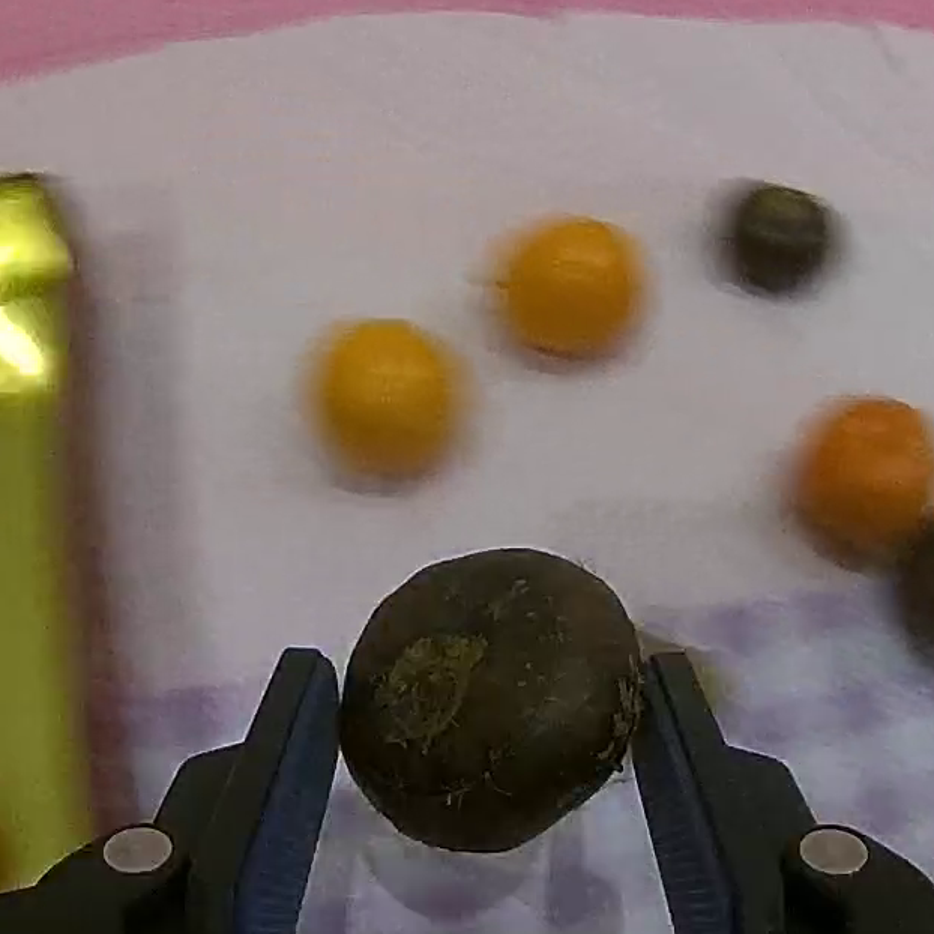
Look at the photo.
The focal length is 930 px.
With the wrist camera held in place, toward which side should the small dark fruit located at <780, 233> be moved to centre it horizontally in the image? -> left
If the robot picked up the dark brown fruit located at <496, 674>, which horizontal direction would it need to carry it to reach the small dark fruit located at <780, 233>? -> right
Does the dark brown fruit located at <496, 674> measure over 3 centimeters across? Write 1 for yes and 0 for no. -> 1
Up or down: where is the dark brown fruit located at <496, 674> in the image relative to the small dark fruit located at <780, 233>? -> down
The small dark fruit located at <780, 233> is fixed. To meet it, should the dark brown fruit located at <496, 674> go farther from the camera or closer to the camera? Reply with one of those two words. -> farther
